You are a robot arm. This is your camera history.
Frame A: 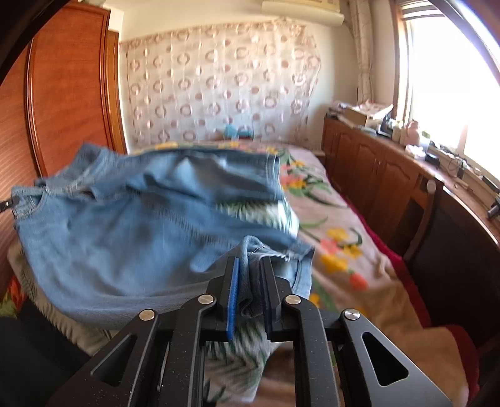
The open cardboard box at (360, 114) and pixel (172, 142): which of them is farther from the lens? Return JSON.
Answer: {"estimate": "pixel (172, 142)"}
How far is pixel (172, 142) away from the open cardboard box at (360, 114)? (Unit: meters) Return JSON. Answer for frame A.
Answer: {"estimate_m": 1.99}
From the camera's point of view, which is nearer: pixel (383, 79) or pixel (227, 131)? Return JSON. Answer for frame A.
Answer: {"estimate": "pixel (383, 79)"}
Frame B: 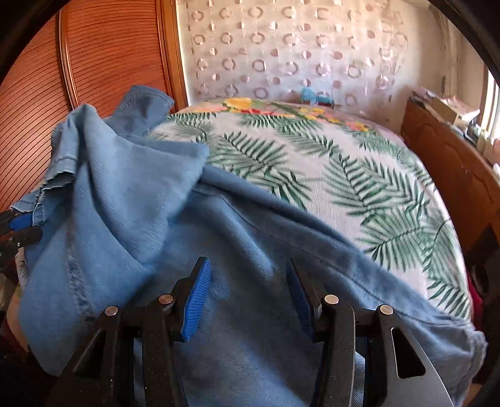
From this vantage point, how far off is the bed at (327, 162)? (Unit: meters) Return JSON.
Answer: {"estimate_m": 0.25}
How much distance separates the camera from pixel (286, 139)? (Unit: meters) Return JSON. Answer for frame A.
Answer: {"estimate_m": 2.05}
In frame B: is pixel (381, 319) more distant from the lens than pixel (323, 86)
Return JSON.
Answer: {"estimate": false}
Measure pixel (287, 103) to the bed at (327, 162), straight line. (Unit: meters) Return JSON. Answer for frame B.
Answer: {"estimate_m": 1.22}
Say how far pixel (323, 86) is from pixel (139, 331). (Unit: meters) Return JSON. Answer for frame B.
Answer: {"estimate_m": 2.08}
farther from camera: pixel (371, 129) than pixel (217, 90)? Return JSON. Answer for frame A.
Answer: {"estimate": false}
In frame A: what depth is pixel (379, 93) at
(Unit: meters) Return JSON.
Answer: {"estimate_m": 1.28}
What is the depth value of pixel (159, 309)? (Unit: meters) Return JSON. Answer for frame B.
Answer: {"estimate_m": 0.07}
